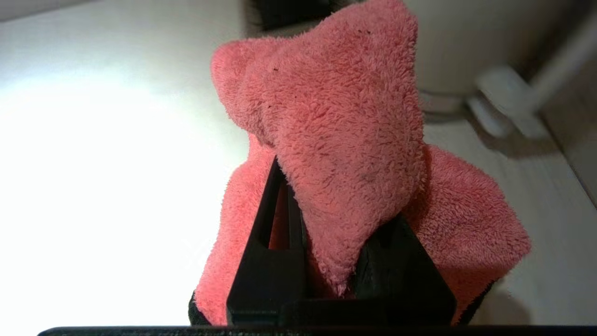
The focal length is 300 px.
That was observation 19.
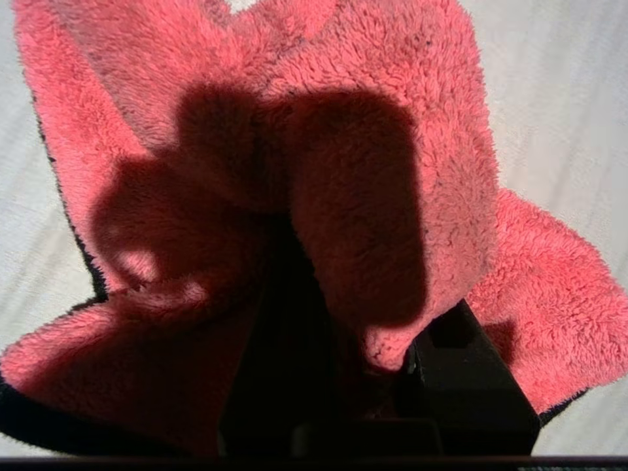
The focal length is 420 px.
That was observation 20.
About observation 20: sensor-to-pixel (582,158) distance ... 149 mm
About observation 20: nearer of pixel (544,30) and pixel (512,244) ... Pixel (512,244)
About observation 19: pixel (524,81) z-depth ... 226 mm
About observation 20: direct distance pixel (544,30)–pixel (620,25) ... 29 mm
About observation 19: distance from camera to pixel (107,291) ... 279 mm
